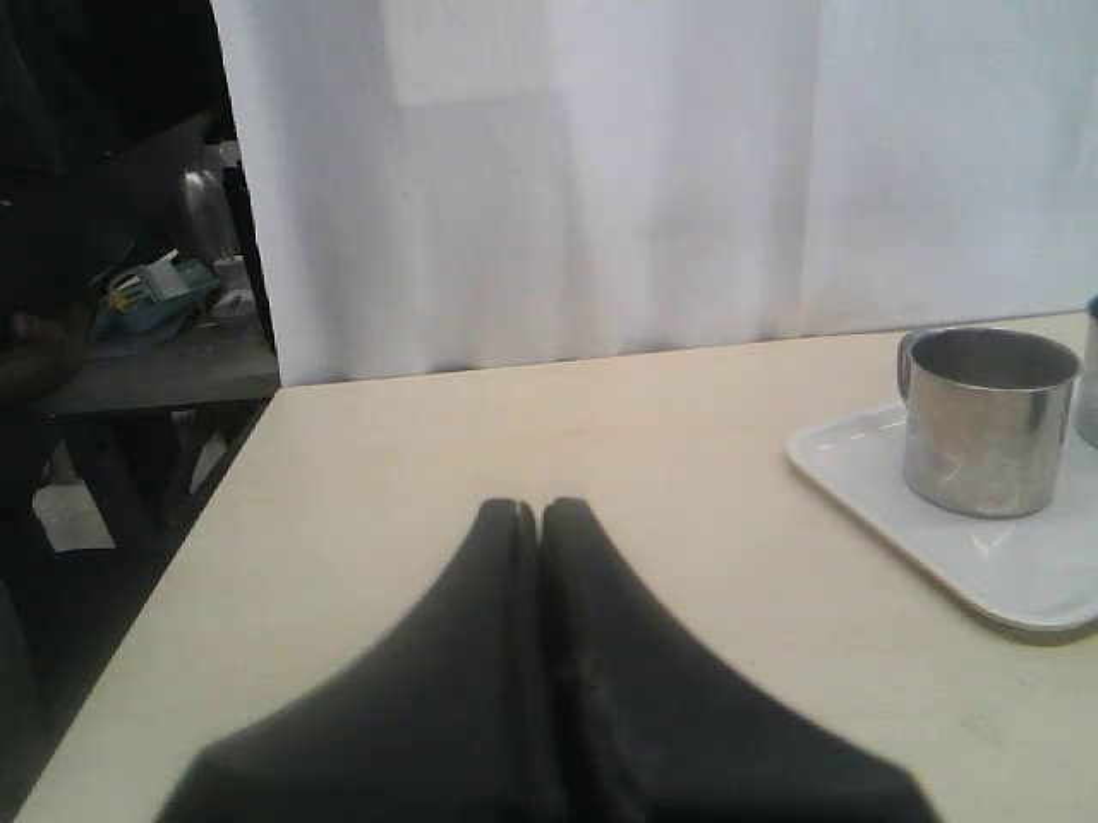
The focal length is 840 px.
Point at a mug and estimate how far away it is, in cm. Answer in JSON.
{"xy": [985, 393], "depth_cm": 42.2}
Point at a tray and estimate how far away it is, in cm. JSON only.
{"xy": [1026, 570], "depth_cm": 41.4}
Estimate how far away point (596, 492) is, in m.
0.517
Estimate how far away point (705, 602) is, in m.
0.419
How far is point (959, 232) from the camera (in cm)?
63.6
